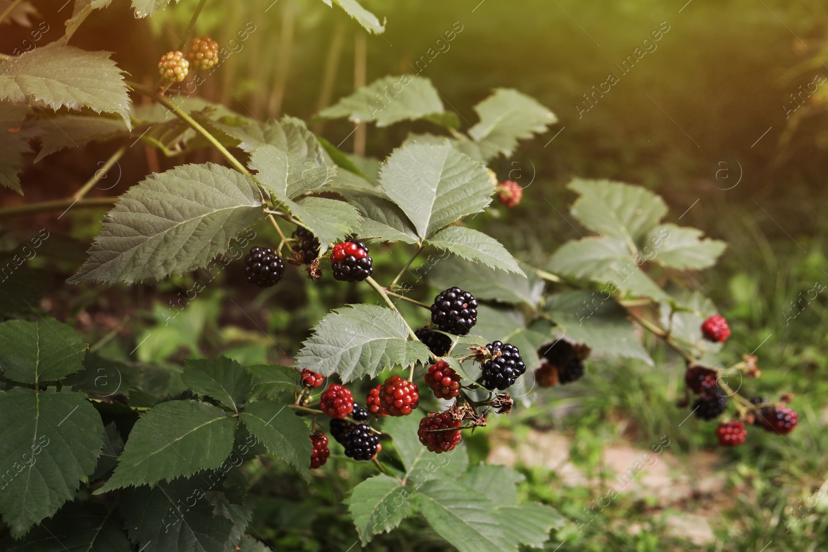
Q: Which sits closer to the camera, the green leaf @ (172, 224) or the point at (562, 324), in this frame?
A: The green leaf @ (172, 224) is nearer.
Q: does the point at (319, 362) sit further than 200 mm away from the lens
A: yes
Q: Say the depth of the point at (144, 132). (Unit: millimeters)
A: Approximately 426 mm.
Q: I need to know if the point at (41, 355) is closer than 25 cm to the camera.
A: no
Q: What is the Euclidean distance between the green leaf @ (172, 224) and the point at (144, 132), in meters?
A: Estimated: 0.11 m.
